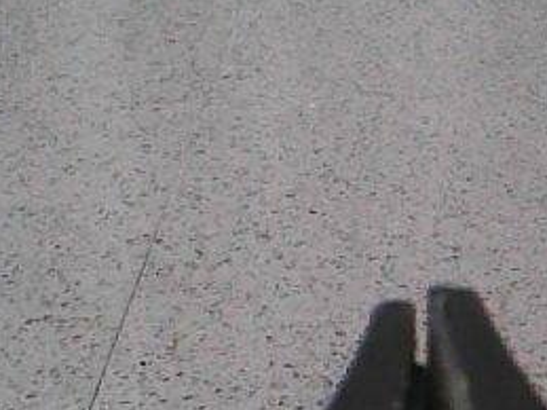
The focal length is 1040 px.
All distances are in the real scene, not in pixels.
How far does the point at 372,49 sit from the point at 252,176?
12.5 centimetres

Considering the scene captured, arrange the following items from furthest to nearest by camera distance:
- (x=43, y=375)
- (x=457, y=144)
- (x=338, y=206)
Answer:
1. (x=457, y=144)
2. (x=338, y=206)
3. (x=43, y=375)

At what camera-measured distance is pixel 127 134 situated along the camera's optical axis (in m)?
0.479

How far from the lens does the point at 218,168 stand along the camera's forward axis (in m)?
0.457

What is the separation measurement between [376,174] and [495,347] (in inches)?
13.97

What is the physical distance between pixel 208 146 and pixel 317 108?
5.8 cm

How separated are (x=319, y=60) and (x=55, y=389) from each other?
23.3 centimetres

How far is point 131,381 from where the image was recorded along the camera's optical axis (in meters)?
0.364

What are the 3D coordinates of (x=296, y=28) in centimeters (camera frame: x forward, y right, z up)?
(55.7, 1.2, 9.5)

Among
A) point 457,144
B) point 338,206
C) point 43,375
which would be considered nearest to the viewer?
point 43,375

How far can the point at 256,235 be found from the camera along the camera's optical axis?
0.421 metres

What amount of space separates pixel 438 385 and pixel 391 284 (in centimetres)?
30.5

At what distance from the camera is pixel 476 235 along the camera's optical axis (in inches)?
16.47

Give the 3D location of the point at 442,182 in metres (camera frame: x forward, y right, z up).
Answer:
(0.447, 0.073, 0.009)

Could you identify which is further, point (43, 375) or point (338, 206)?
point (338, 206)

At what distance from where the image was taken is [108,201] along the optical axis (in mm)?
440

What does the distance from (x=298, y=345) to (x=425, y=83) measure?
7.34 inches

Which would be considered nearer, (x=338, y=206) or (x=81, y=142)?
(x=338, y=206)

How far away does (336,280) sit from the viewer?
15.76 inches

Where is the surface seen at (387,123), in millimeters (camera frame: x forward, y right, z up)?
(484, 53, 38)

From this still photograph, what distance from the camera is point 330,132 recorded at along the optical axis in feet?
1.569

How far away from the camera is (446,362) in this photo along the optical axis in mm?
97
